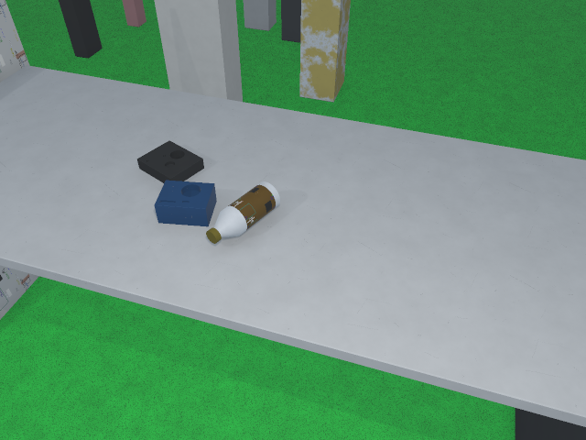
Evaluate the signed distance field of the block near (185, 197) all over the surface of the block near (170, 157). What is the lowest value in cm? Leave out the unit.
3.2
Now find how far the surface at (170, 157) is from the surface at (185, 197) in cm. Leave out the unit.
18.5
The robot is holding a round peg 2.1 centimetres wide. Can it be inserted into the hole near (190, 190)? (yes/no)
Yes
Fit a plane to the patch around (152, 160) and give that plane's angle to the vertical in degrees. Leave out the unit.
89
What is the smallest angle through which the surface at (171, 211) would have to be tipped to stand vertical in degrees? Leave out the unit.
1
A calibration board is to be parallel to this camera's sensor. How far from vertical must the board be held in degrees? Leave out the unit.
43
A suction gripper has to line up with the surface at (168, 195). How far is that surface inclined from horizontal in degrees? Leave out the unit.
1
